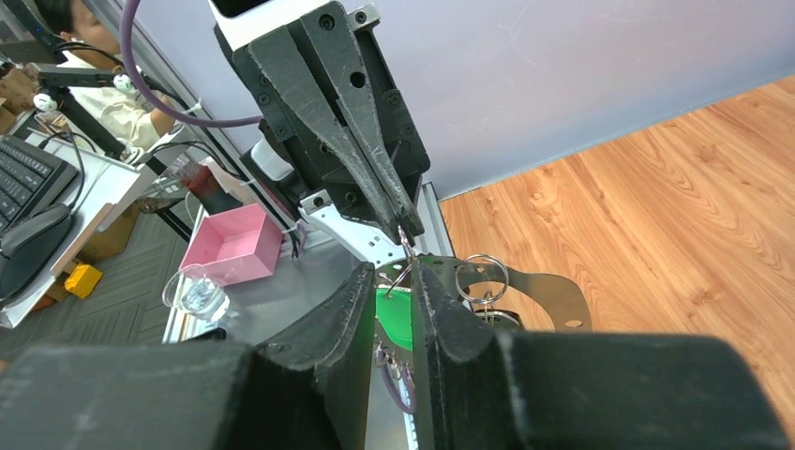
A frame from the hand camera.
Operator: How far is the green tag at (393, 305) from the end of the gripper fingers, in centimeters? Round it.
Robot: My estimate: 2 centimeters.
